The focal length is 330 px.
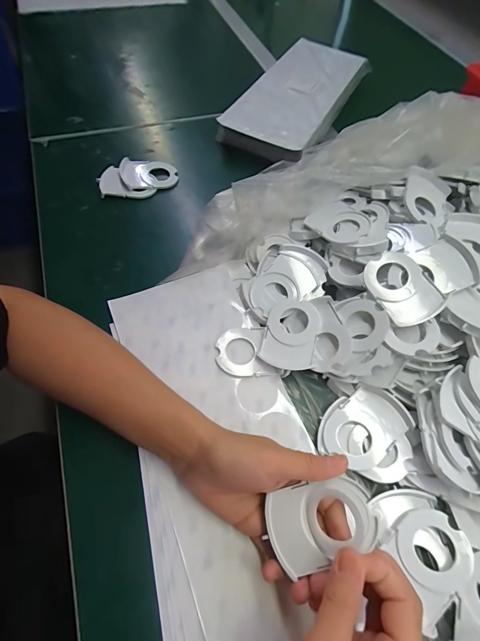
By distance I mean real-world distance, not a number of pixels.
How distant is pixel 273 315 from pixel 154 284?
14.1 cm

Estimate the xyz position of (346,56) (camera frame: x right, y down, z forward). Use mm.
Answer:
(185, -459, 573)

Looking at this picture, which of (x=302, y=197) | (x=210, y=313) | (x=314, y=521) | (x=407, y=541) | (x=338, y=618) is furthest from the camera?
(x=302, y=197)

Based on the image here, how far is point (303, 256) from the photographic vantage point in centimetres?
37.8

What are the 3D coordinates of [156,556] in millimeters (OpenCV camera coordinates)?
(-65, 183, 255)

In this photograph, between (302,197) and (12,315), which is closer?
(12,315)

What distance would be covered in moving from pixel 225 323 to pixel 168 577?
22.4 centimetres

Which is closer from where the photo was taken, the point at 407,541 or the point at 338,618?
the point at 338,618

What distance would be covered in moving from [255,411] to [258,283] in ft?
0.451

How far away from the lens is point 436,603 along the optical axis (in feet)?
0.796

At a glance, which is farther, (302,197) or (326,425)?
(302,197)

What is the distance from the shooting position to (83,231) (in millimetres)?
416

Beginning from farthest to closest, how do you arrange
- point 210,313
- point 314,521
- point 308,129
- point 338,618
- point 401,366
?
1. point 308,129
2. point 210,313
3. point 401,366
4. point 314,521
5. point 338,618

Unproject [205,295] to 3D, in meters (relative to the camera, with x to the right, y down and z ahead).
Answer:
(-0.040, -0.028, 0.374)

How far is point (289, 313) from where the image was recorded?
0.359 metres

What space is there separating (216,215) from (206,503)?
1.018ft

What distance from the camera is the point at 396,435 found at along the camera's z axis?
29.8cm

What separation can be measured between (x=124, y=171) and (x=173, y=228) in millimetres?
117

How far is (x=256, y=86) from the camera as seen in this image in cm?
54.3

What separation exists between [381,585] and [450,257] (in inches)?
11.11

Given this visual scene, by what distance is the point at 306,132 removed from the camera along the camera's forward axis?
48.1cm

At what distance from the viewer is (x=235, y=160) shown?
0.461 m

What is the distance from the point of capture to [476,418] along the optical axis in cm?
27.6
